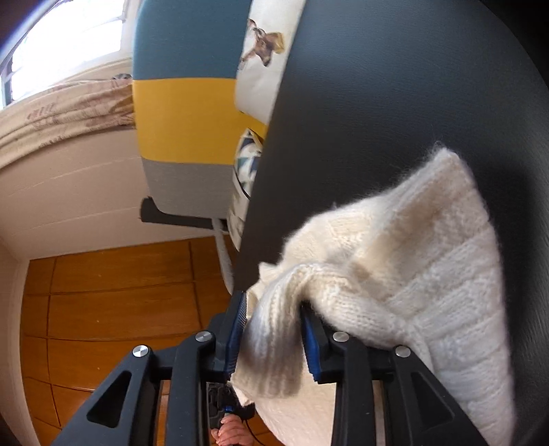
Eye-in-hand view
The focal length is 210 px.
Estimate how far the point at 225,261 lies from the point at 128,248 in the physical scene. approx. 100.8cm
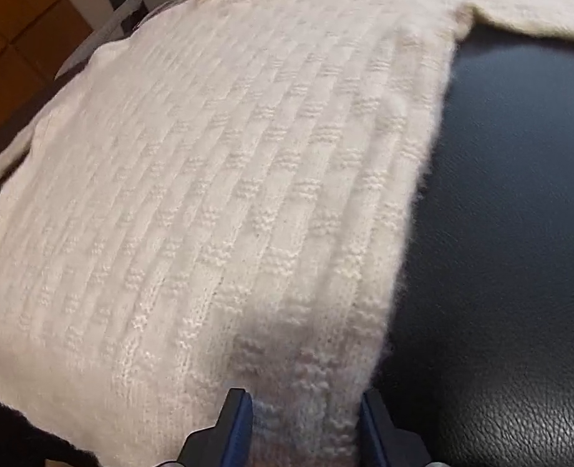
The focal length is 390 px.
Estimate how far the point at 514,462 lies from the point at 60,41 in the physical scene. approx. 174.9cm
